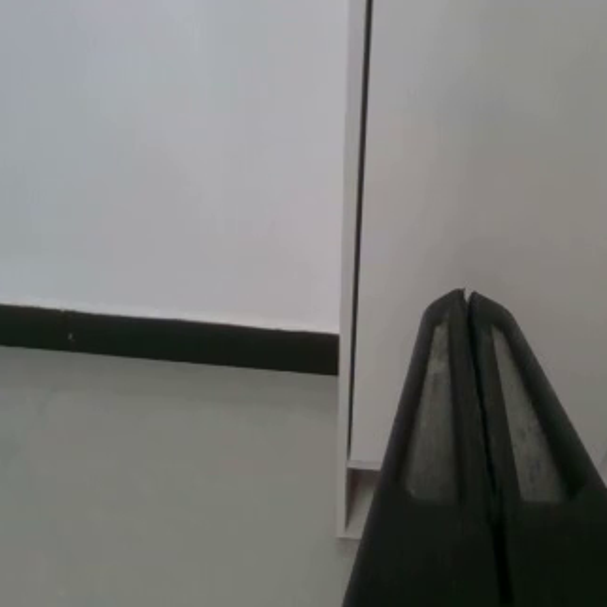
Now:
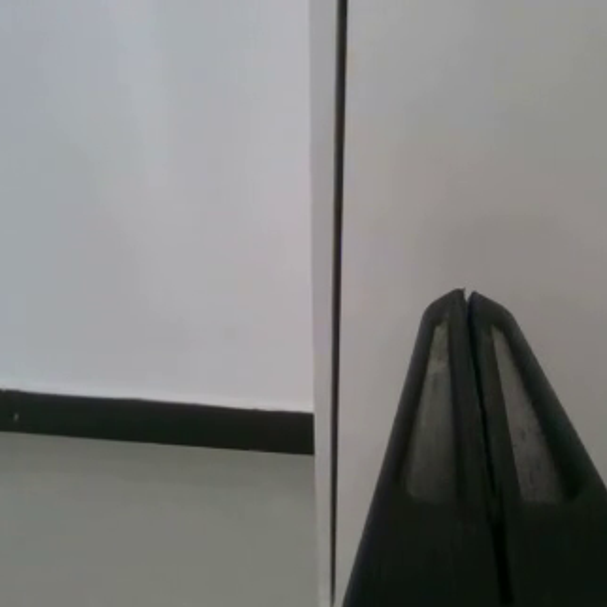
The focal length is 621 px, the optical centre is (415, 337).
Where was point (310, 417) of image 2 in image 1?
[333, 340]
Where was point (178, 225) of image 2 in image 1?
[223, 158]
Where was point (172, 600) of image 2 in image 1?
[212, 481]
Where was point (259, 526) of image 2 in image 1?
[284, 427]
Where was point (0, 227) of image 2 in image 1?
[74, 160]
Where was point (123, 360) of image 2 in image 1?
[168, 283]
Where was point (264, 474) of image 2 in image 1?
[287, 387]
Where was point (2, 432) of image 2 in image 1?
[58, 351]
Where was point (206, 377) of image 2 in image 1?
[239, 299]
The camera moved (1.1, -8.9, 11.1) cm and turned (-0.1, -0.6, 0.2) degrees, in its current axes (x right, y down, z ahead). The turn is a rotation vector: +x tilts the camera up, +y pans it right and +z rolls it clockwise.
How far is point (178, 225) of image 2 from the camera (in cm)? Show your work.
In image 1: (223, 158)
Lens distortion: small
With the camera's turn undone = (223, 158) rotated by (0.1, 0.6, -0.2) degrees = (229, 158)
Parallax in y = 158 - 225 = -67 px
Pixels from centre = 158 - 337 = -179 px
Depth = (focal length * move down - pixels from centre * move ahead) / parallax = (621 * (-8.9) - (-179) * 11.1) / (-67) = (-5526.9 - (-1986.9)) / (-67) = -3540 / (-67) = 52.8 cm
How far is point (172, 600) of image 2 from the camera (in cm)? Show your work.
In image 1: (212, 481)
Lens distortion: small
With the camera's turn undone = (212, 481) rotated by (0.1, 0.6, -0.2) degrees = (220, 480)
Parallax in y = 480 - 600 = -120 px
Pixels from centre = 480 - 337 = 143 px
Depth = (focal length * move down - pixels from centre * move ahead) / parallax = (621 * (-8.9) - 143 * 11.1) / (-120) = (-5526.9 - 1587.3) / (-120) = -7114.2 / (-120) = 59.3 cm
